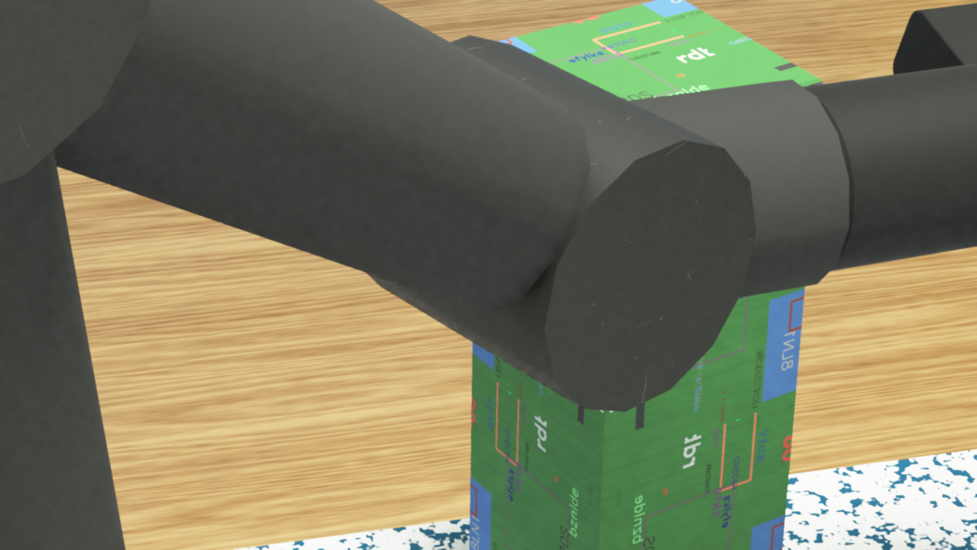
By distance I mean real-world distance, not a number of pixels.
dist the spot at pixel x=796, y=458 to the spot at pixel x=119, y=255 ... 2.6 feet
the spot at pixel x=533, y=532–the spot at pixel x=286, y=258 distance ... 6.8 feet
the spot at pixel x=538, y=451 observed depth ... 2.6 feet
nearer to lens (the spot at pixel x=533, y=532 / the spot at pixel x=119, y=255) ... the spot at pixel x=533, y=532
